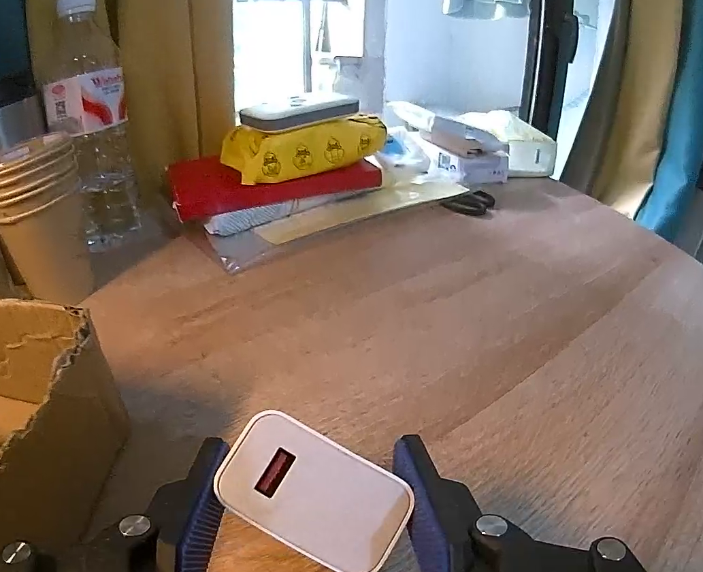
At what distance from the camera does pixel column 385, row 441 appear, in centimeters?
17.8 centimeters
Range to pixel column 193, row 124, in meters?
0.371 meters
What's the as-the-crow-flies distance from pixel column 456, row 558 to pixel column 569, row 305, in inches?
9.6 inches
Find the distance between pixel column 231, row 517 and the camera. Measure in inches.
5.6 inches
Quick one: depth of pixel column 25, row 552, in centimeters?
5.2 centimeters
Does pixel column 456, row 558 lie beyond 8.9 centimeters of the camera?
no
